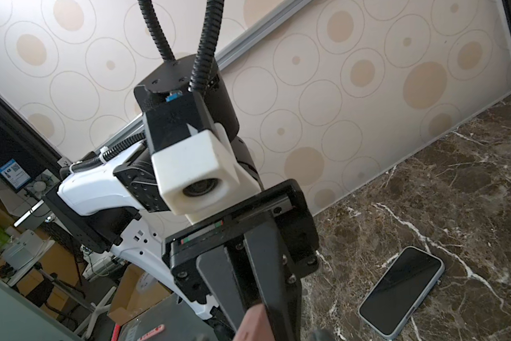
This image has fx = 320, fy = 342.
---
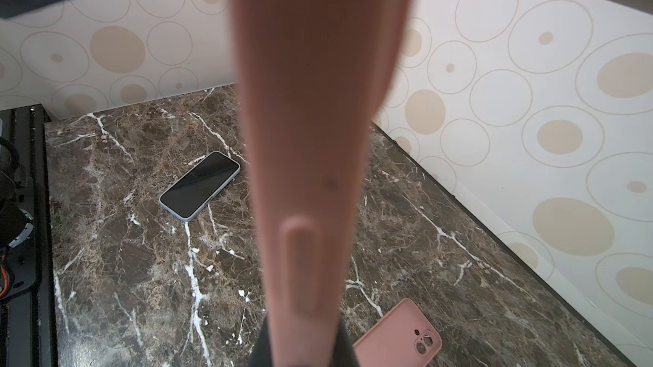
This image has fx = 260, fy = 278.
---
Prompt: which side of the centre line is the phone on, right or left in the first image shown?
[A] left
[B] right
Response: B

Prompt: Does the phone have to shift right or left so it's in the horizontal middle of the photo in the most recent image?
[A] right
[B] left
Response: A

